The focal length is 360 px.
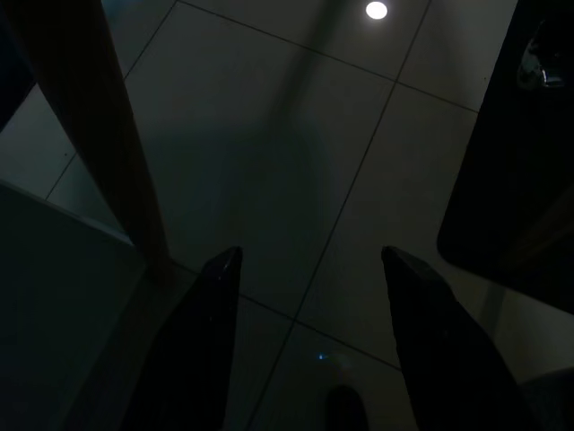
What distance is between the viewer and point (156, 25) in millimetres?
868

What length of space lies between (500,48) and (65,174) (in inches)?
42.58

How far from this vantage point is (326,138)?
80.8 centimetres

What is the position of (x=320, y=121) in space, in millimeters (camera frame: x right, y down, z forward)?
(79, -219, 820)

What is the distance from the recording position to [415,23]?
886 mm

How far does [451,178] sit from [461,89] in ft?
0.76

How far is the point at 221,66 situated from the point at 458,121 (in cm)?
57.5

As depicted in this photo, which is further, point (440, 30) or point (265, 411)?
point (440, 30)

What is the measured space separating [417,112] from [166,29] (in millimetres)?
643

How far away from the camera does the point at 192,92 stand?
0.83m

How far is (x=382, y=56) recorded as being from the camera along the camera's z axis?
862 mm

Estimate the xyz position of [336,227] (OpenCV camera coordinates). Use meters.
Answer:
(0.106, 0.023, 0.747)

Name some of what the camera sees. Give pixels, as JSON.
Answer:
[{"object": "smooth grey floor tiles", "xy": [270, 136]}, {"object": "round wooden desk leg", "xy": [100, 143]}]

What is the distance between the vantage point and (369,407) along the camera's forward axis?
65.0 cm

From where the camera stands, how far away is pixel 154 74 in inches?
32.97

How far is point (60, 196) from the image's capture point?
773 millimetres
